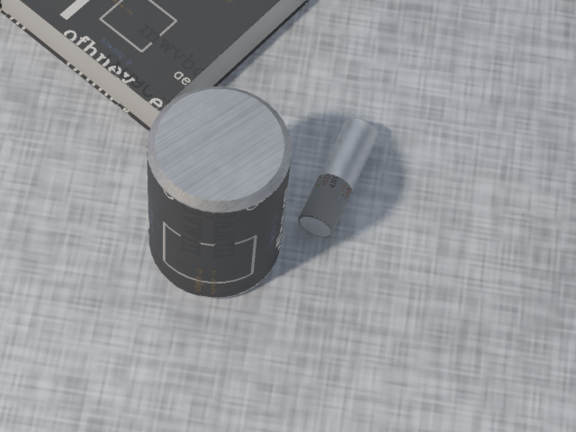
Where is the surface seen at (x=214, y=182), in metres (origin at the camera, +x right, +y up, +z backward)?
(-0.037, 0.017, -0.882)

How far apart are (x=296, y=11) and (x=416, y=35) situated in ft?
0.243

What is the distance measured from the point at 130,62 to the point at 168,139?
0.408ft

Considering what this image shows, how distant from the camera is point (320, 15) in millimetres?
1066

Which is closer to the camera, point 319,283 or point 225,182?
point 225,182

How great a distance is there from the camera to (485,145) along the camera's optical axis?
3.380 ft

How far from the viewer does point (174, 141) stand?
0.892 m

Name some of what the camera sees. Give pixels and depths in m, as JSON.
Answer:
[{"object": "battery", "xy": [337, 177], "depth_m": 0.990}]

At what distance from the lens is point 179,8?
1.023 metres

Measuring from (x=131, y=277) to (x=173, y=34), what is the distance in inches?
5.72

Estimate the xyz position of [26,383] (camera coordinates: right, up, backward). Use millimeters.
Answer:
(-140, -90, -944)

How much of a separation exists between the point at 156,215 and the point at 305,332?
11.2cm

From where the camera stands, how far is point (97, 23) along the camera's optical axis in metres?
1.014

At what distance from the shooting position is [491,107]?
1043 millimetres

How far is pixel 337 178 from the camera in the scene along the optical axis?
0.990m

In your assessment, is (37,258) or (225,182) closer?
(225,182)

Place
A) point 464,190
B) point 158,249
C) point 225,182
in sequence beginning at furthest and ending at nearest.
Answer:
point 464,190 > point 158,249 > point 225,182

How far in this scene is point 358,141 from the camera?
39.46 inches
